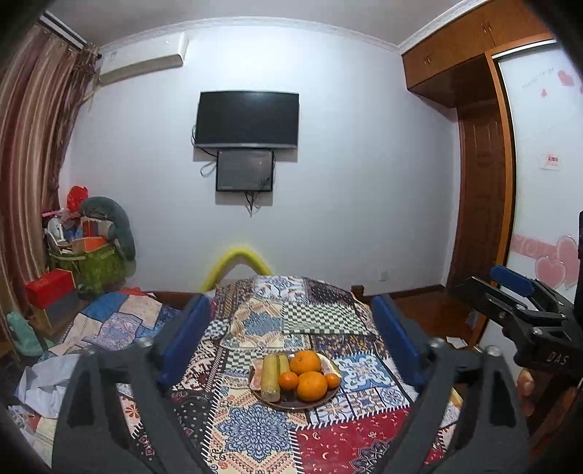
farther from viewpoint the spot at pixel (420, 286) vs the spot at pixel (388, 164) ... spot at pixel (420, 286)
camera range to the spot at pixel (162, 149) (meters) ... 1.4
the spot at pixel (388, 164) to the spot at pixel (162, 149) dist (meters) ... 1.8
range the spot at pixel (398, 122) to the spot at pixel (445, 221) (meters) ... 1.1
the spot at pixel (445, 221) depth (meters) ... 1.9
